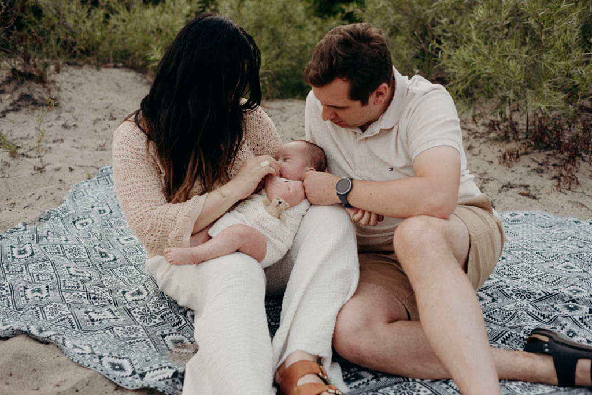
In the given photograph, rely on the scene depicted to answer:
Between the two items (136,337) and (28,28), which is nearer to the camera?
(136,337)

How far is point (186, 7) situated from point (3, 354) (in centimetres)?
507

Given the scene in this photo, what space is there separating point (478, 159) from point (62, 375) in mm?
4214

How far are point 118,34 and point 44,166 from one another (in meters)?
2.64

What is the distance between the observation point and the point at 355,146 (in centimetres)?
269

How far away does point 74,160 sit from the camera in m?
4.71

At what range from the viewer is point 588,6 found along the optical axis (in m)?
4.48

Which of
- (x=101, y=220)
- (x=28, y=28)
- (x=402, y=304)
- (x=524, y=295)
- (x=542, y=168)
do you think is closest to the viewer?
(x=402, y=304)

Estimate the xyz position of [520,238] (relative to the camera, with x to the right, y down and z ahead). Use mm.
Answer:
(1622, 294, 3756)

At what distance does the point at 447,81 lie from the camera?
20.2 feet

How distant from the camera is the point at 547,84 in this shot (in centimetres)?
457

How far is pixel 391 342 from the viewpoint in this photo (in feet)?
7.27

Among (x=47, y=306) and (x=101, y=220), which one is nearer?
(x=47, y=306)

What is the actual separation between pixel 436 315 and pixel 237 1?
18.3 feet

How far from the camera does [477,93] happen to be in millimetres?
5266

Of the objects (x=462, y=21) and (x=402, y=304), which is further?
(x=462, y=21)

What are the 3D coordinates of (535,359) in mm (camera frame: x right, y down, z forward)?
(1028, 698, 2236)

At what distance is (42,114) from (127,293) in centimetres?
318

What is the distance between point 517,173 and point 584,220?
875 millimetres

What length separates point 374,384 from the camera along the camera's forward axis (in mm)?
2250

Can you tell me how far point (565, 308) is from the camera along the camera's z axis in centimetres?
288

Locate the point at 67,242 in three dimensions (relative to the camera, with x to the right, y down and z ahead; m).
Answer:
(-1.48, 0.29, 3.37)

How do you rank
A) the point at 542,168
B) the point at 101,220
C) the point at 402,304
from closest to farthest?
the point at 402,304 → the point at 101,220 → the point at 542,168
